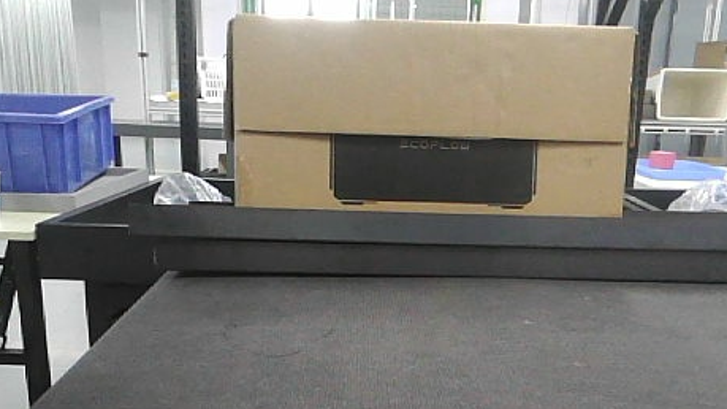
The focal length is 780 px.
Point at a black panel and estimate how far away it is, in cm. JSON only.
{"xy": [431, 172], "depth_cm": 87.9}
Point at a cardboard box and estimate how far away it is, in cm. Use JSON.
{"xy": [431, 72], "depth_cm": 86.1}
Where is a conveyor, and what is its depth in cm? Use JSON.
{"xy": [526, 373], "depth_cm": 63.0}
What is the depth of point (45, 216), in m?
1.264
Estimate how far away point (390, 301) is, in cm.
81.7
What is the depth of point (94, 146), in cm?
144.4
